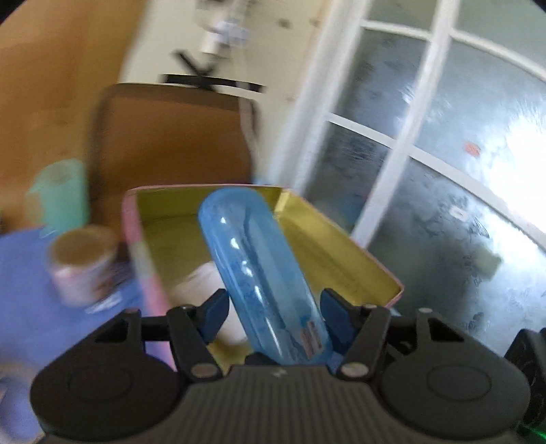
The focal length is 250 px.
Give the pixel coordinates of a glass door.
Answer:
(444, 170)

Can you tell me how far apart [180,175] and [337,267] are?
13.25 inches

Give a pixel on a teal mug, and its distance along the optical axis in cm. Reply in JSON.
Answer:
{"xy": [61, 198], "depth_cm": 26.7}

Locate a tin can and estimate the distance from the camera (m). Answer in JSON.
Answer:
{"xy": [82, 269], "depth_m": 0.198}

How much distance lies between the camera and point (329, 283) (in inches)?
15.00

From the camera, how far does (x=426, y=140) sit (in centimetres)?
38.2

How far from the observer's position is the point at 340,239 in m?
0.400

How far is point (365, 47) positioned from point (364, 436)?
0.662m

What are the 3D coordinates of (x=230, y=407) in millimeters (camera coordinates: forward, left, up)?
(44, 10, -37)

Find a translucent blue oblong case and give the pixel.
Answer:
(263, 269)

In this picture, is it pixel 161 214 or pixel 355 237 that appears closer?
pixel 161 214

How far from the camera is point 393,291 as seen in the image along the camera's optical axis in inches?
12.70

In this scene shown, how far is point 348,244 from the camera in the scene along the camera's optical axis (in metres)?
0.388

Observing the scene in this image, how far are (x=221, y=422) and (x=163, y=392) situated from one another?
0.060 feet

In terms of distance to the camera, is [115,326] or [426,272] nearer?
[115,326]

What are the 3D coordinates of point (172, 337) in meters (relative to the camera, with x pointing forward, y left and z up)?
(0.069, 0.033, -0.032)

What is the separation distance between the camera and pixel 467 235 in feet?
1.149

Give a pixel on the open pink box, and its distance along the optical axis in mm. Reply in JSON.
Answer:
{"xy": [345, 252], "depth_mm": 394}

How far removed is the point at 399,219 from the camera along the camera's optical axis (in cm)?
45.3

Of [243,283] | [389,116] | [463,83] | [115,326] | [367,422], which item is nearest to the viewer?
[367,422]

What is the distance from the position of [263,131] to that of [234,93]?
0.426ft

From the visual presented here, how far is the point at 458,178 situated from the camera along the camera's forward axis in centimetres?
34.8
